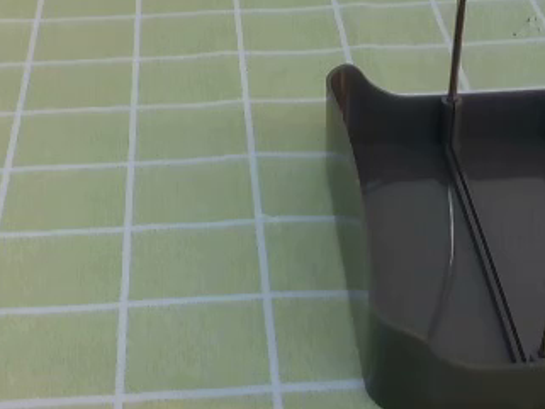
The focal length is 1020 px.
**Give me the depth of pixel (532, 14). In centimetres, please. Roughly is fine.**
about 53 cm

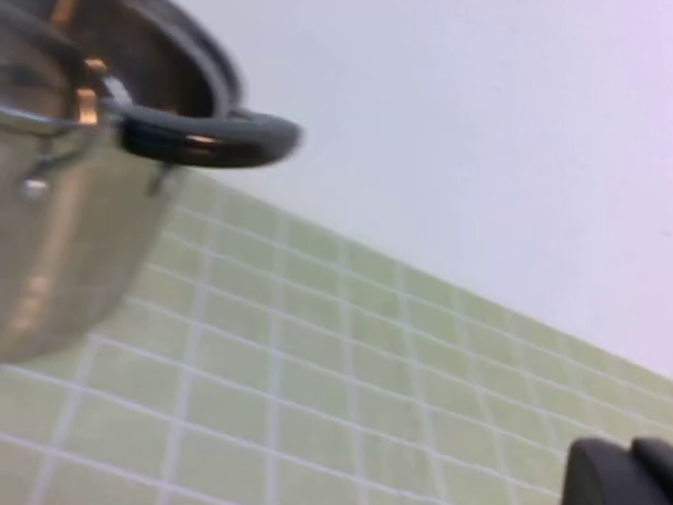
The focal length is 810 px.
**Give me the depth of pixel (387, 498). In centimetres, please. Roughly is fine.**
about 39 cm

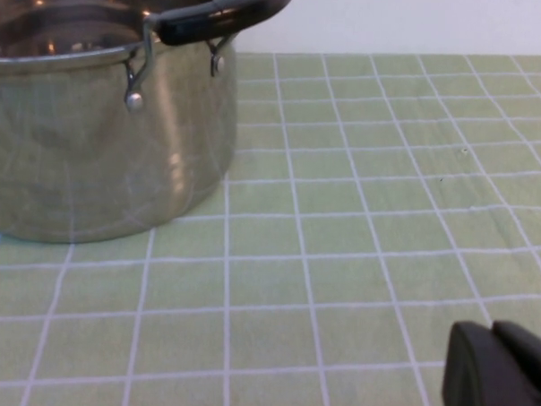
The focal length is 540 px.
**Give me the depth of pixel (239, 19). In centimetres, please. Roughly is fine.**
about 24 cm

